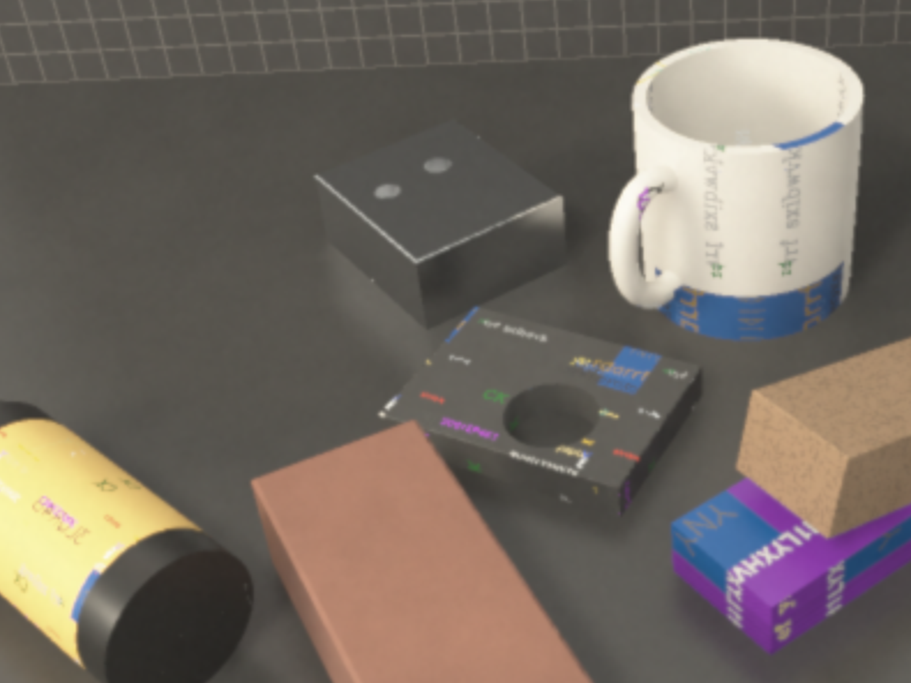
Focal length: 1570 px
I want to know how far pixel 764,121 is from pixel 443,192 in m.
0.131 m.
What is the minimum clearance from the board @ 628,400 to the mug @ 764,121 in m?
0.016 m.
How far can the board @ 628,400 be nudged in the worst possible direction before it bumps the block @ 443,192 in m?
0.015 m.
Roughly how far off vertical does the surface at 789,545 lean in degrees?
90°.
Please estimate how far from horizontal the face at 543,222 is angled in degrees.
90°.
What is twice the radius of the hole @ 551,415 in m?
0.034 m.
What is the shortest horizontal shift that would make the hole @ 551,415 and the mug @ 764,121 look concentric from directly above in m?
0.121 m.
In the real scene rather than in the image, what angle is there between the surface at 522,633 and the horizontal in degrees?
0°.
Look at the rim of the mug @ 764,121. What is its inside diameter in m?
0.075 m.
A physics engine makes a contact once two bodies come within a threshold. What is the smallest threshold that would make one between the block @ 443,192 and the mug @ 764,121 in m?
0.032 m.
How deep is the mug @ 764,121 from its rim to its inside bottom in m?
0.078 m.
